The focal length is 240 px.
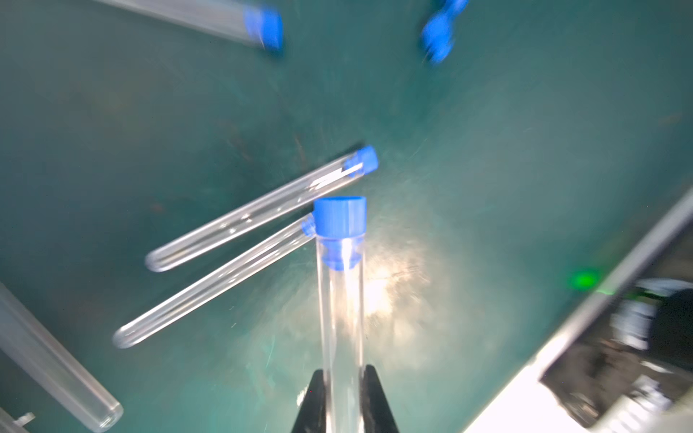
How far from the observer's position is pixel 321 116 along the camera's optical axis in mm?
163

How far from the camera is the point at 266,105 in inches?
6.24

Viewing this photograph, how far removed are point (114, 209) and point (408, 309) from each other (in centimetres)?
21.3

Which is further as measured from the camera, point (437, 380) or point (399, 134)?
point (437, 380)

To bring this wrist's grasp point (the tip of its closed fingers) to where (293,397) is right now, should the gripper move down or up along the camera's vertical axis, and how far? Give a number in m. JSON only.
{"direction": "down", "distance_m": 0.071}

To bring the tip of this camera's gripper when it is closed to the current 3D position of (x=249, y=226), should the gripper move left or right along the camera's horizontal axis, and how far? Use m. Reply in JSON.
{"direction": "left", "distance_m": 0.065}

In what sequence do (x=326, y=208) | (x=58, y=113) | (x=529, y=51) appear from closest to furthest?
(x=326, y=208)
(x=58, y=113)
(x=529, y=51)

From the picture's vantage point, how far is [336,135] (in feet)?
0.543

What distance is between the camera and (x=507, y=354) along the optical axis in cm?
20.1

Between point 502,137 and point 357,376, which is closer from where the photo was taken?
point 357,376

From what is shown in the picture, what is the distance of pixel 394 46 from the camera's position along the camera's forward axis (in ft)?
0.532

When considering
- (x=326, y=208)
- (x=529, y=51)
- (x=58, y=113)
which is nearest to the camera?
(x=326, y=208)

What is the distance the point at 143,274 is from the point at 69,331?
6.2cm

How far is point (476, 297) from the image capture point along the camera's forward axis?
0.191 m

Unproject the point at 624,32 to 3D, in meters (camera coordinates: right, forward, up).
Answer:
(0.205, 0.177, 0.133)

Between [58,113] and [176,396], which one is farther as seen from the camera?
[176,396]

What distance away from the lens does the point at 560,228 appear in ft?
0.628

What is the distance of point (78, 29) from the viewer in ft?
0.470

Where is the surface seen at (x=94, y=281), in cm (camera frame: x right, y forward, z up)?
(-16.5, 16.1, -3.4)

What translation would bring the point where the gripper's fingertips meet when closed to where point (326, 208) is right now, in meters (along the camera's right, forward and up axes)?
(-0.005, -0.018, 0.056)

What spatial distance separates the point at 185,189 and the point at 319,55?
0.397 ft

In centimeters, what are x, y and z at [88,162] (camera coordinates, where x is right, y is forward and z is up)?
(-16.0, 15.2, 3.8)

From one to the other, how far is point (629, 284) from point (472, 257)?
145 millimetres

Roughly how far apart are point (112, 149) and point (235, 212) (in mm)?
82

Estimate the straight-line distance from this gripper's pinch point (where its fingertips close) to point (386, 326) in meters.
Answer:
0.099

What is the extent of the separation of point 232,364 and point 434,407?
0.541ft

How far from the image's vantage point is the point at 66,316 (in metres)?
0.162
